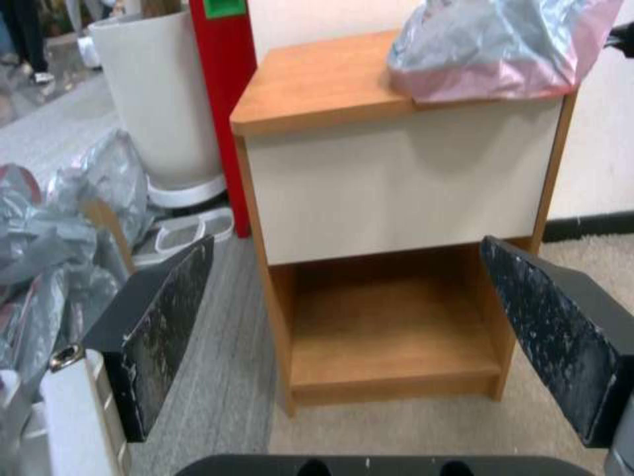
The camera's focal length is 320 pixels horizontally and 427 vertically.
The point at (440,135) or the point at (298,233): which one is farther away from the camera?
the point at (298,233)
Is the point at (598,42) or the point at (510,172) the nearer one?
the point at (598,42)
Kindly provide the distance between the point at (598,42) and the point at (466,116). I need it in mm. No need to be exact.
120 mm
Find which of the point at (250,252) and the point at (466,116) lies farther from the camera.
the point at (250,252)
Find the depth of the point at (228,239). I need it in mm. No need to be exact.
1011 mm
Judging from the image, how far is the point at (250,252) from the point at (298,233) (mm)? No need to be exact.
554 mm
